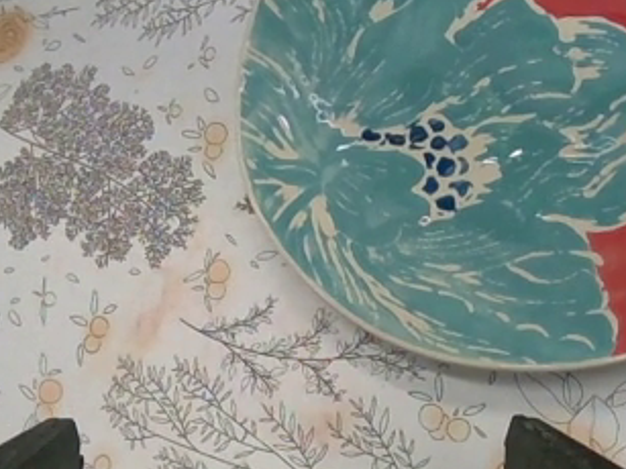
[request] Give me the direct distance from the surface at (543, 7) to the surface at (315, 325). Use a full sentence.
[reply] The distance separating the surface at (543, 7) and the surface at (315, 325) is roughly 5.4 inches.
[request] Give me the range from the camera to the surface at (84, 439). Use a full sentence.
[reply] In camera coordinates, the surface at (84, 439) has a depth of 12.9 inches.
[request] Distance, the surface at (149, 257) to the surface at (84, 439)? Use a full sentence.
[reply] The Euclidean distance from the surface at (149, 257) to the surface at (84, 439) measures 3.2 inches.
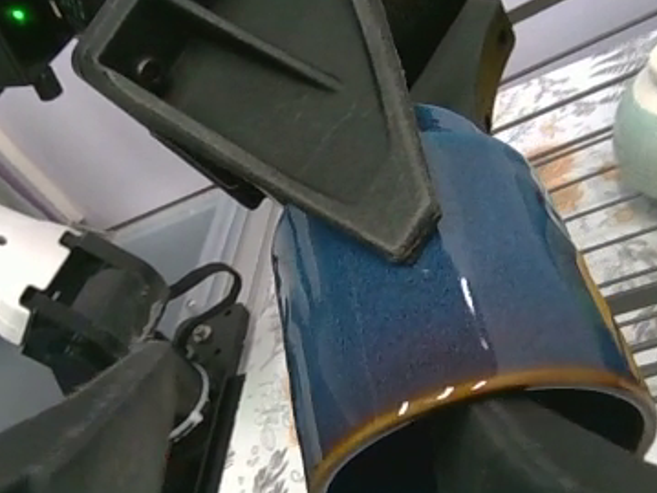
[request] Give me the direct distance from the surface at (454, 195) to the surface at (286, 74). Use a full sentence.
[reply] The distance separating the surface at (454, 195) and the surface at (286, 74) is roughly 1.7 inches.
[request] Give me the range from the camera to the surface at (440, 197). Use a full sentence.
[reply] In camera coordinates, the surface at (440, 197) has a depth of 5.2 inches.
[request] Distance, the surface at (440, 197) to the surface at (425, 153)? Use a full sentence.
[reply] The Euclidean distance from the surface at (440, 197) to the surface at (425, 153) measures 0.5 inches.
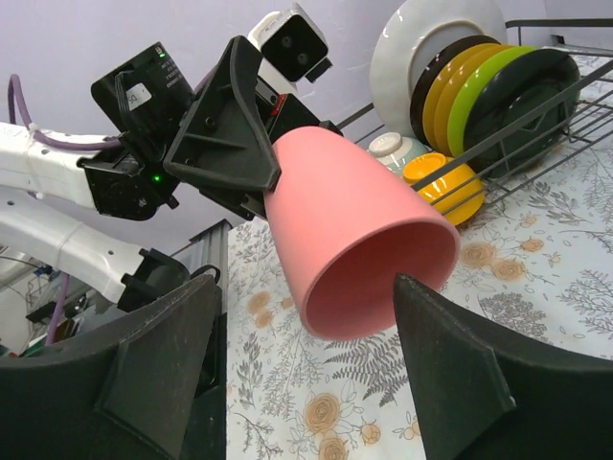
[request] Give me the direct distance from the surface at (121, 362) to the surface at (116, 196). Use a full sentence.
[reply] The distance separating the surface at (121, 362) and the surface at (116, 196) is roughly 12.5 inches.
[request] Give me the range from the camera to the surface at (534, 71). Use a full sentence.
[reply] In camera coordinates, the surface at (534, 71) has a depth of 15.4 inches.
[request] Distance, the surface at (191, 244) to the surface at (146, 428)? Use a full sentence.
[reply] The Euclidean distance from the surface at (191, 244) to the surface at (146, 428) measures 30.0 inches.
